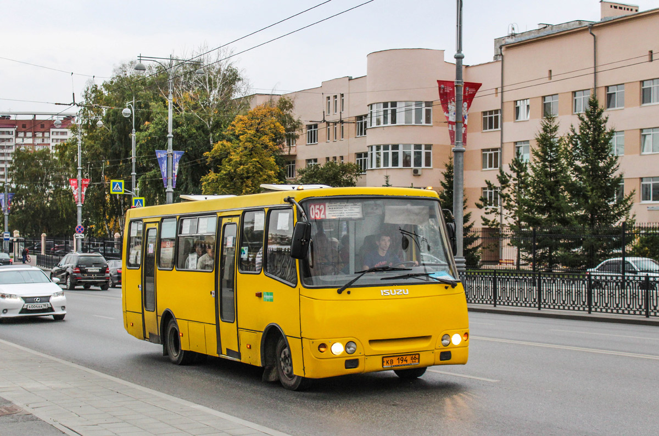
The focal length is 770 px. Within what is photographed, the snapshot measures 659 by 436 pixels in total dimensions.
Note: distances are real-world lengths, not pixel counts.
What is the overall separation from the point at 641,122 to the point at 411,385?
1602 inches

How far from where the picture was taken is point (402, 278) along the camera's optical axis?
8.85 meters

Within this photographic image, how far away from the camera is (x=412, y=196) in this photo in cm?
934

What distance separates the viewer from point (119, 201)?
67062 mm

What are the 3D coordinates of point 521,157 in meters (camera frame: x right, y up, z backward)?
(11.14, 3.51, -44.84)

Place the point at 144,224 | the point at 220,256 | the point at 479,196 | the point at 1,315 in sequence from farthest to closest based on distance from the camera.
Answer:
the point at 479,196 > the point at 1,315 > the point at 144,224 > the point at 220,256

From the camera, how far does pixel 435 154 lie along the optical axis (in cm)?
5572

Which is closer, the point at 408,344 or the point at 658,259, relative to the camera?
the point at 408,344

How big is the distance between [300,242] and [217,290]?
2.87 meters

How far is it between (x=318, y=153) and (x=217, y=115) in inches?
501

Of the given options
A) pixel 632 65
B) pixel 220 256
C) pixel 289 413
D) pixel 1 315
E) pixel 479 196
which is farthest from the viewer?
pixel 479 196

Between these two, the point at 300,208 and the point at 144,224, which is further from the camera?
the point at 144,224

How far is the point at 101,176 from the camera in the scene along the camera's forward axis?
6769 centimetres

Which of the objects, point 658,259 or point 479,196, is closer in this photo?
point 658,259

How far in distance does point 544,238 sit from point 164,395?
725 inches

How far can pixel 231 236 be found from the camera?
10594 millimetres

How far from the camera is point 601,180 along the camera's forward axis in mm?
36156

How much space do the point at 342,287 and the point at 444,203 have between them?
32859 mm

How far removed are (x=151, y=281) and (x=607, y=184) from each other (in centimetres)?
2803

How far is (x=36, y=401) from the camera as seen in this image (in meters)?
8.34

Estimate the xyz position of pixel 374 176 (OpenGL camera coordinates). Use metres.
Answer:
(3.24, 2.98, -55.91)

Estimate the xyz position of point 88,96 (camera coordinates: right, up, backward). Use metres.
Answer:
(-22.28, 11.23, -71.50)

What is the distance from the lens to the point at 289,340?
884 cm
